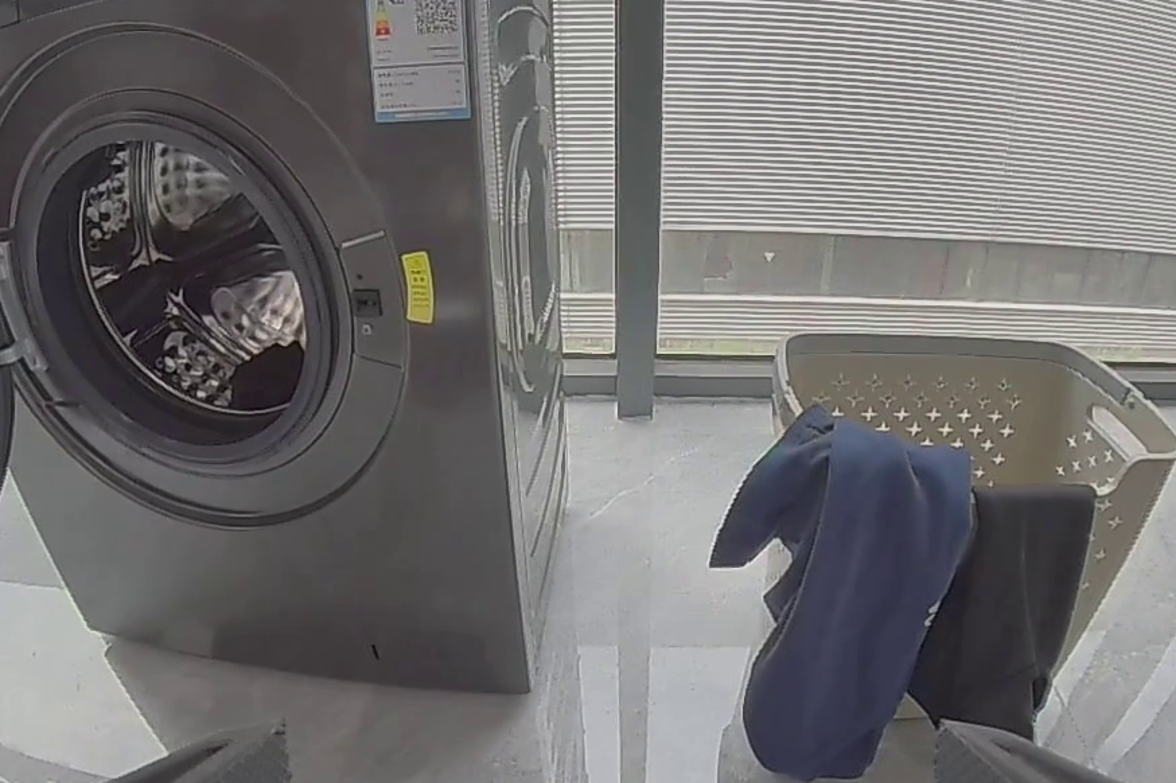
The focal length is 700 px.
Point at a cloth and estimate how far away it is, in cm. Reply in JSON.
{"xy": [865, 506], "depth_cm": 50.3}
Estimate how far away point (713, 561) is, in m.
0.628
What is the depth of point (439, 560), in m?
0.632
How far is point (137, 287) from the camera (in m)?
0.771
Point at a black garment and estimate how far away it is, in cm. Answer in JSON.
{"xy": [1000, 628], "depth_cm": 53.3}
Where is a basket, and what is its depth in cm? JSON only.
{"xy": [1044, 413], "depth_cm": 74.4}
